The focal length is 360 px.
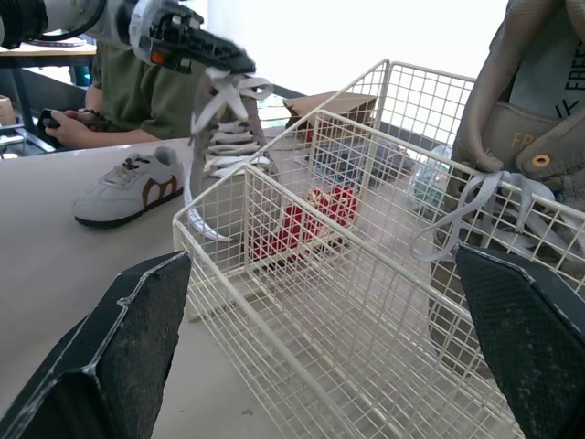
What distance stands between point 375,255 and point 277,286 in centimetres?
17.7

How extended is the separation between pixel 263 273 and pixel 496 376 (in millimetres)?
304

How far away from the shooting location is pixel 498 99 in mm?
204

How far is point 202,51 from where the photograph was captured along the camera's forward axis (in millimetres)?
330

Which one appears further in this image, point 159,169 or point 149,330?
point 159,169

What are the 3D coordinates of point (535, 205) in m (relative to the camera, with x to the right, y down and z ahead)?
(0.137, -0.009, 0.199)

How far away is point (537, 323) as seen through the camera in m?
0.07

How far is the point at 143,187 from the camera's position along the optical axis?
0.44m

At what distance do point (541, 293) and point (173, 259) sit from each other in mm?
81

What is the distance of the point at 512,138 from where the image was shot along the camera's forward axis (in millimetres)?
200

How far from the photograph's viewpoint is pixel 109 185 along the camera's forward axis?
1.450 feet

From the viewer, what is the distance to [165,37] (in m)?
0.32

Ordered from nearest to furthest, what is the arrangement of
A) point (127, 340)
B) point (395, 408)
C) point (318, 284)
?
point (127, 340) → point (395, 408) → point (318, 284)

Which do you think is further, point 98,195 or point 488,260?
point 98,195

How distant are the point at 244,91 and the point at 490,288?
31.2 centimetres

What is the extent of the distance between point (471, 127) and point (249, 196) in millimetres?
174

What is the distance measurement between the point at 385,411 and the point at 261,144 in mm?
264

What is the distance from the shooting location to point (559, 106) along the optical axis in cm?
19.1

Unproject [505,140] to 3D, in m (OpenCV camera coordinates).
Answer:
(0.123, -0.047, 0.203)

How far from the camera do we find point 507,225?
0.21 metres

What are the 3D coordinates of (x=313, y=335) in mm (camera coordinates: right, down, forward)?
(19, 102, 322)

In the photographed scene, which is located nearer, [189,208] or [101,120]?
[189,208]

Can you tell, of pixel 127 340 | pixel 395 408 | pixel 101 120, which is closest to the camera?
pixel 127 340
